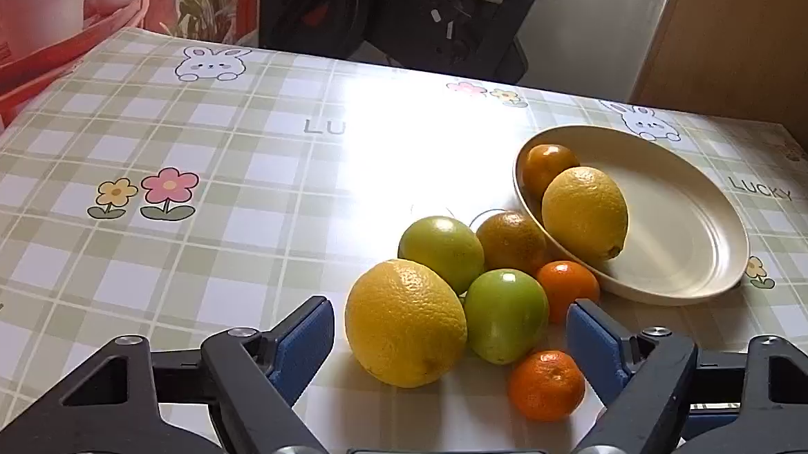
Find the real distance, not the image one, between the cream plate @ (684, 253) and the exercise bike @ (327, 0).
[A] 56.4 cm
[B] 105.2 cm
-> B
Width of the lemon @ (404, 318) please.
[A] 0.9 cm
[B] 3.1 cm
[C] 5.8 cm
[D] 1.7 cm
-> C
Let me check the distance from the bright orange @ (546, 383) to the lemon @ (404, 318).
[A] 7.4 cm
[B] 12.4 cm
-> A
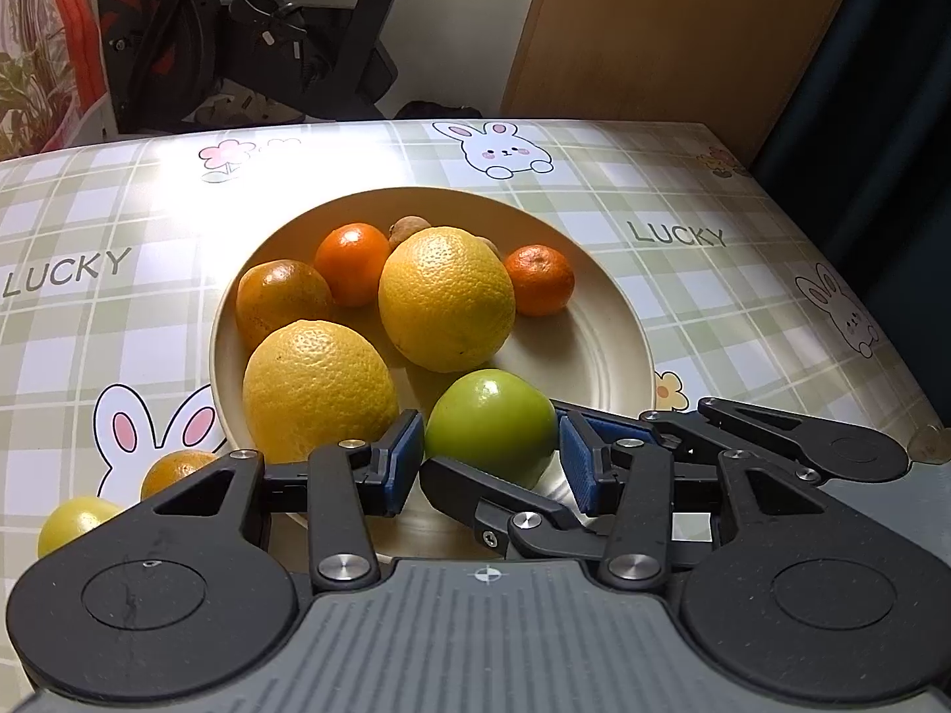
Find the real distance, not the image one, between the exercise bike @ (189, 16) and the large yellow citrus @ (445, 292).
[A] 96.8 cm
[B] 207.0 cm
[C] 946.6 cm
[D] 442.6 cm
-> A
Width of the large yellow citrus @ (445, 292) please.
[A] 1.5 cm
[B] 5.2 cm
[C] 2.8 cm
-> B
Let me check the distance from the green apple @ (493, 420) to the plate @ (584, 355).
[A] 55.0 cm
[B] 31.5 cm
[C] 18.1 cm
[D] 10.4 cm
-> D
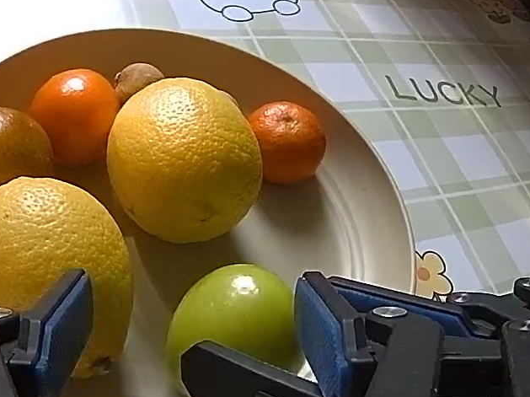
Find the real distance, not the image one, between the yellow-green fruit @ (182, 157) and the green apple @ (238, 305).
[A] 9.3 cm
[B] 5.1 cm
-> B
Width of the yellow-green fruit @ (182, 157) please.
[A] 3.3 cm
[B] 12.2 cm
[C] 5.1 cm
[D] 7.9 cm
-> C
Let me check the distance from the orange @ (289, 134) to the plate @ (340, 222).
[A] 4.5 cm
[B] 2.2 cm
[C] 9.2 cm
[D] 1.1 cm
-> A
